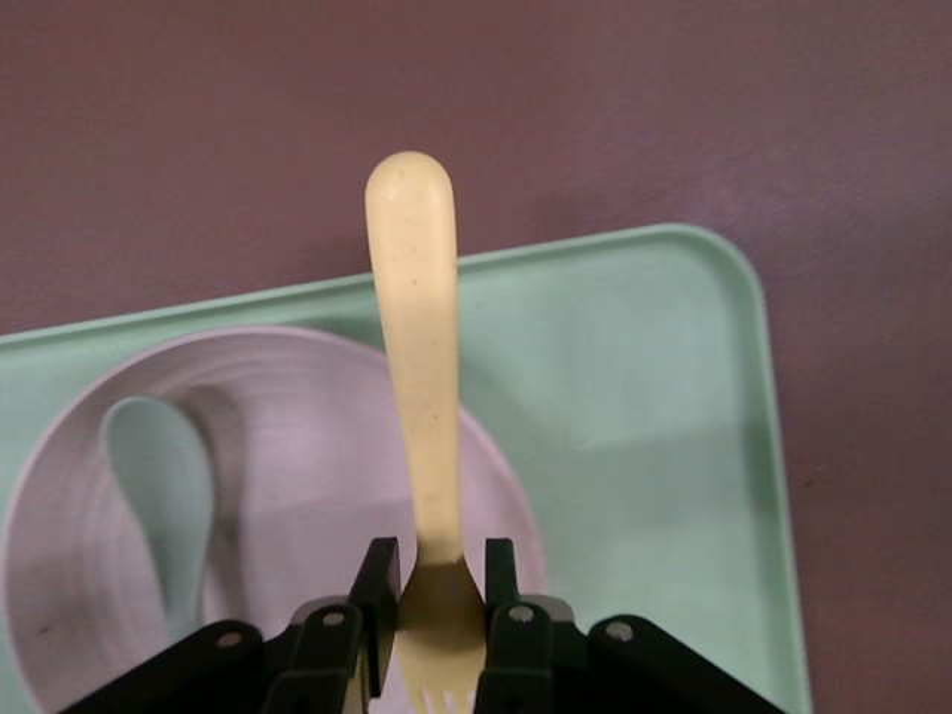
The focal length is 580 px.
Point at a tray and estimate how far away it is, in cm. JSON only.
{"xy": [616, 375], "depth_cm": 22.1}
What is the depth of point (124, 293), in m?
0.224
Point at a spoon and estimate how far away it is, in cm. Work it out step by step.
Pixel: (156, 454)
Endpoints: (136, 396), (202, 584)
Span in pixels = √((202 - 136)² + (584 - 396)²) = 199 px
Real span ≈ 7.5 cm
Depth = focal length · real span / span in pixels = 580 · 7.5 / 199 = 21.9 cm
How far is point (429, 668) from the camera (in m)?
0.143
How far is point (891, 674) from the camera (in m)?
0.233
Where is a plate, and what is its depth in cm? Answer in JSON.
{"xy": [292, 408], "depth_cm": 22.3}
